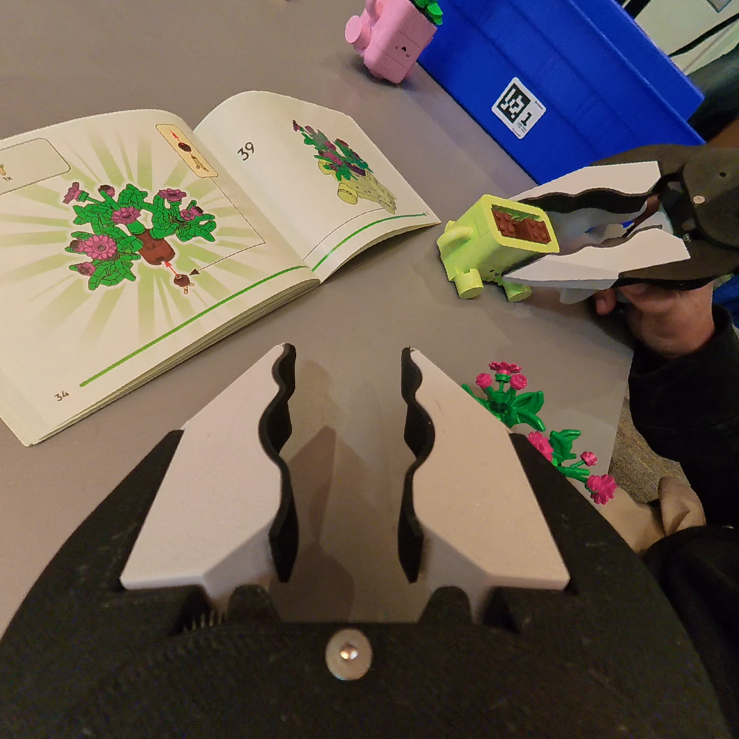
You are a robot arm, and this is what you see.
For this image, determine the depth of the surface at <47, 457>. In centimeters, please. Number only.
11.7
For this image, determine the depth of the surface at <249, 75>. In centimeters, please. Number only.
25.7
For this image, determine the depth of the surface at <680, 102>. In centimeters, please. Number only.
46.4
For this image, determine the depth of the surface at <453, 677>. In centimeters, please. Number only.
4.6
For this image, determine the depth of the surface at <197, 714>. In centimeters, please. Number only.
4.2
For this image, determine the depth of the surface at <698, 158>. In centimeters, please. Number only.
25.6
